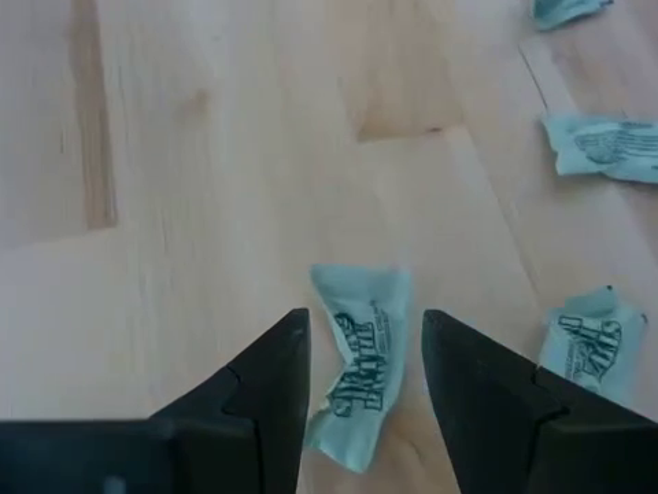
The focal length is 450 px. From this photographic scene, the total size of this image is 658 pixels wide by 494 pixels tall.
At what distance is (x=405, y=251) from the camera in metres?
0.150

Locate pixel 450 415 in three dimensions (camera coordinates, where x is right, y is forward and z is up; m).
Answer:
(0.024, 0.088, -0.033)

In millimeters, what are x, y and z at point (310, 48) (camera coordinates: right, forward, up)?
(-8, 178, 79)

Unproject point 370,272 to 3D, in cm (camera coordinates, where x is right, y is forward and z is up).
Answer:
(1.3, 14.5, -0.8)

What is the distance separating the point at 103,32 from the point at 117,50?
0.037 feet

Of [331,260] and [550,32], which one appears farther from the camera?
[550,32]

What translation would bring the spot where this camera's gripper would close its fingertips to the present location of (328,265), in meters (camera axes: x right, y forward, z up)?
(-0.010, 0.038, 0.014)

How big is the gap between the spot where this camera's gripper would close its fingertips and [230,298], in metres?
0.053

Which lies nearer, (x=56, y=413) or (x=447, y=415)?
(x=447, y=415)

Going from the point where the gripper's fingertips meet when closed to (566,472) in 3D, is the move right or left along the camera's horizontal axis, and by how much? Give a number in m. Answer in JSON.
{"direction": "right", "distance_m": 0.019}

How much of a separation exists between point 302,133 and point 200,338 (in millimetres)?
81

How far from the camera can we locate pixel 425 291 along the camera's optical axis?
145mm

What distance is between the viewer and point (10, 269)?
0.469ft

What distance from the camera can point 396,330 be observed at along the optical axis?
0.134m

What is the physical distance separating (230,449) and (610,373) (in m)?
0.128

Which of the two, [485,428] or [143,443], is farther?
[485,428]

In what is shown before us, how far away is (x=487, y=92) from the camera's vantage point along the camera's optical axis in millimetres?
174

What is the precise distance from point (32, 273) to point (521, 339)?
15.9 centimetres

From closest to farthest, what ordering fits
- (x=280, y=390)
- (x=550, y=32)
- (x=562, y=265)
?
(x=280, y=390), (x=562, y=265), (x=550, y=32)

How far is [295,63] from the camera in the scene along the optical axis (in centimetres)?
17.5

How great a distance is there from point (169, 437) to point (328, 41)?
6.90 inches

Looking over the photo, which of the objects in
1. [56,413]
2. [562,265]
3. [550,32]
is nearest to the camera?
[56,413]

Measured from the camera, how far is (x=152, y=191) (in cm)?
15.4

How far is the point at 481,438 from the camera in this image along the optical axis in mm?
74

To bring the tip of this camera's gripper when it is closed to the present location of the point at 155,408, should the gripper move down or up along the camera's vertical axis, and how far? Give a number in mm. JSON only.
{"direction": "down", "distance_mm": 28}

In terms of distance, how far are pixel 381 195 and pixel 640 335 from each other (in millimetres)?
96

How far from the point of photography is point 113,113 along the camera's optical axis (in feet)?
0.540
